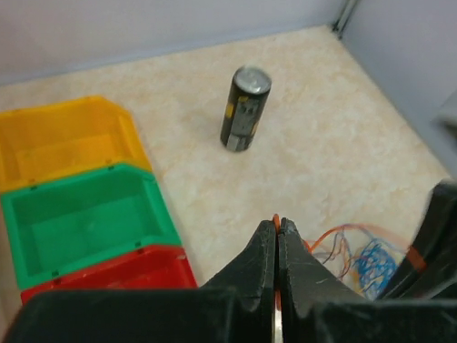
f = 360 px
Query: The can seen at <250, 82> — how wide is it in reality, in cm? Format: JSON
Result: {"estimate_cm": 5.1}
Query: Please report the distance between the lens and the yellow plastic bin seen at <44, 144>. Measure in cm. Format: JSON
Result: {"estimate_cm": 52.1}
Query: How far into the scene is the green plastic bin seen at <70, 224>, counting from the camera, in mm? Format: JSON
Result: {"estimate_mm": 484}
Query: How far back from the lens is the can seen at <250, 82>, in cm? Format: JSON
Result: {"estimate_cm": 50.5}
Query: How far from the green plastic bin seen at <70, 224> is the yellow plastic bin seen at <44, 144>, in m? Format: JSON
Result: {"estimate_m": 0.134}
